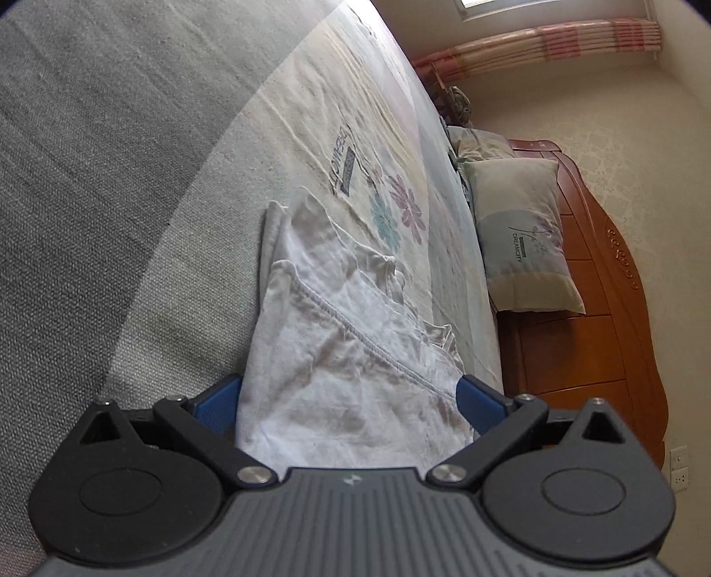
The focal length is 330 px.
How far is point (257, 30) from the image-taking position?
0.20 meters

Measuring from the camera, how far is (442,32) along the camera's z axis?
171.4 centimetres

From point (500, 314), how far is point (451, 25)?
206.7 cm

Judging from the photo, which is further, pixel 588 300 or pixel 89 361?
pixel 588 300

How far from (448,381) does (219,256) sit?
0.34 meters

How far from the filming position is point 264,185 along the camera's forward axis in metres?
0.18

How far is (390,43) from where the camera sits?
85.8 cm

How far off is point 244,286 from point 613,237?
1.54 meters

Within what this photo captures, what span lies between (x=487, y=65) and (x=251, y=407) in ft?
8.22

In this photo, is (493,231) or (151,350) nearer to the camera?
(151,350)

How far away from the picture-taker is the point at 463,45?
1.63m

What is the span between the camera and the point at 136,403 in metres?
0.10

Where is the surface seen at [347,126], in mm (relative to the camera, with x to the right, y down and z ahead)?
(-6, -183, 318)

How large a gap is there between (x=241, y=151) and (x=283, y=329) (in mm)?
103

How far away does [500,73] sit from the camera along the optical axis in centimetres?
186.6

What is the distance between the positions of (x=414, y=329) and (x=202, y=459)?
0.969 ft

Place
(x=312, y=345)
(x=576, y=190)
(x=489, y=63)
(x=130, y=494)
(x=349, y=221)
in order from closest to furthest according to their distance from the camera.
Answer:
1. (x=130, y=494)
2. (x=312, y=345)
3. (x=349, y=221)
4. (x=576, y=190)
5. (x=489, y=63)

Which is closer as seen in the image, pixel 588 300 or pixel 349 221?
pixel 349 221

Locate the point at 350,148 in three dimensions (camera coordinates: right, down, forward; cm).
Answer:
(-0.2, -15.4, 31.4)

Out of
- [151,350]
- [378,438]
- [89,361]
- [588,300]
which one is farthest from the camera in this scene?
[588,300]

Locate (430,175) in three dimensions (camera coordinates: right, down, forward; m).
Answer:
(0.154, -0.244, 0.611)

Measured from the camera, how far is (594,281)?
3.397ft

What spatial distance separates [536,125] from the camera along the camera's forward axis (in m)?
1.69
